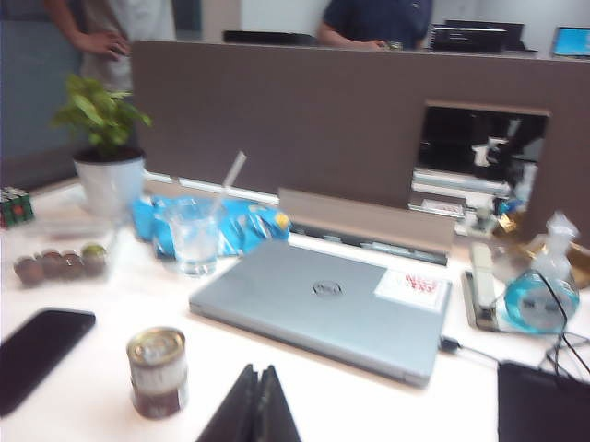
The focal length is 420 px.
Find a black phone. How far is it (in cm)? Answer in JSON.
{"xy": [43, 340], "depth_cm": 49.8}
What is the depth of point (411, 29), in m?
2.053
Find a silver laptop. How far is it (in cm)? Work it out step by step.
Pixel: (370, 317)
Opposite edges: (217, 279), (439, 335)
Apparent size = √((439 - 217)² + (335 - 279)²) = 229 px
Actual size ≈ 31.4 cm
Depth = focal length · actual size / apparent size = 420 · 31.4 / 229 = 57.6 cm
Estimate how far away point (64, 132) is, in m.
3.241
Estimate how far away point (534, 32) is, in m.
3.766
